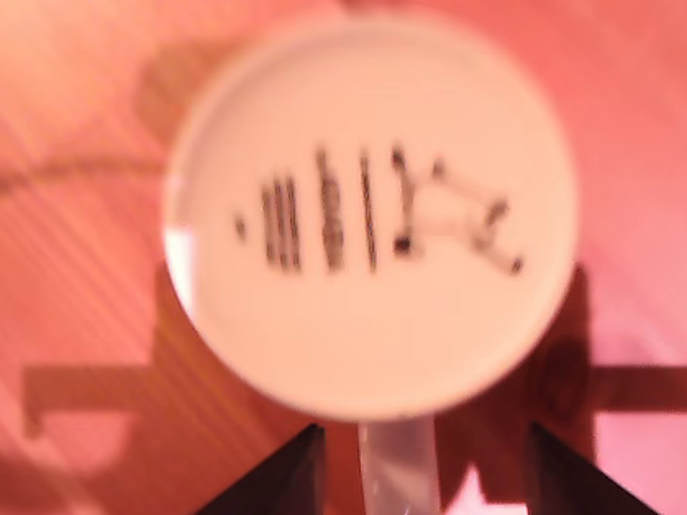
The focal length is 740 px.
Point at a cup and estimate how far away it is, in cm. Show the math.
Pixel: (371, 182)
Edges: (243, 58), (502, 375)
Apparent size = √((502 − 243)² + (375 − 58)²) = 409 px
Actual size ≈ 7.1 cm
Depth = focal length × actual size ÷ apparent size = 740 × 7.1 ÷ 409 = 12.8 cm
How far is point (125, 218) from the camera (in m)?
0.211
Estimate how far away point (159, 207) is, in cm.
21.2
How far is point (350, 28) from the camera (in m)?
0.130
